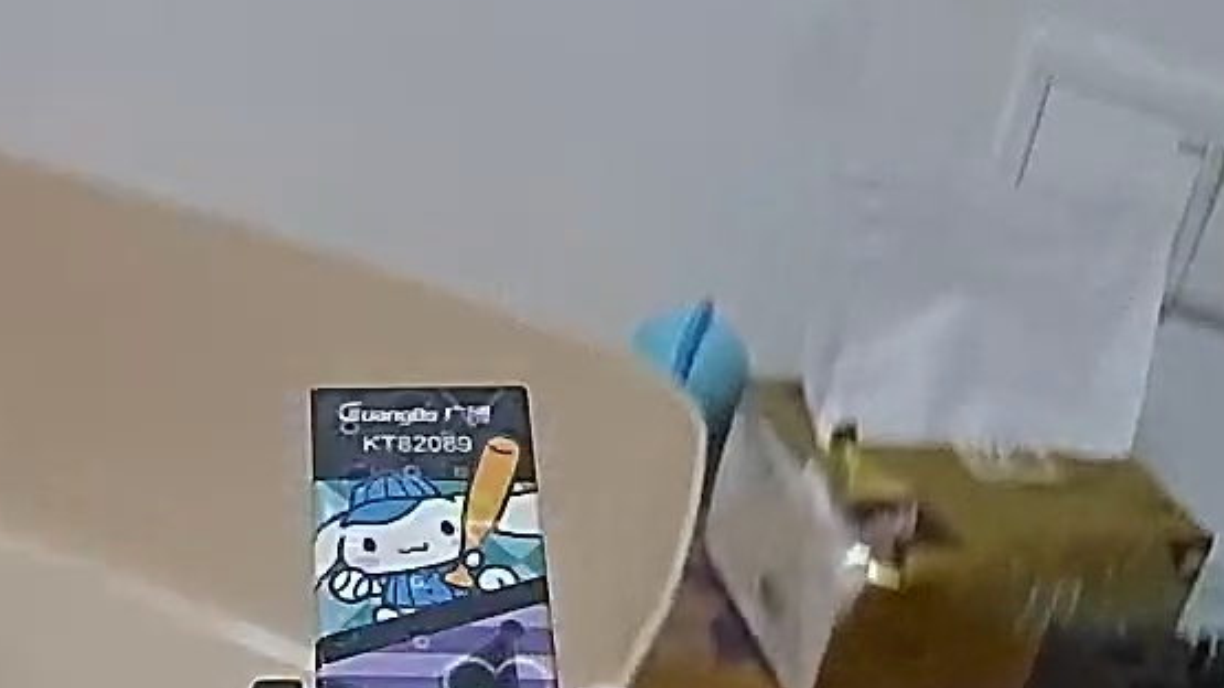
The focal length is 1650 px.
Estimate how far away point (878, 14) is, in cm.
59.5
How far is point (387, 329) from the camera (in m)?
0.408
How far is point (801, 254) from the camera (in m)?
0.637
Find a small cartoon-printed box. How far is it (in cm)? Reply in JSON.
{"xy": [428, 508], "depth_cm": 15.1}
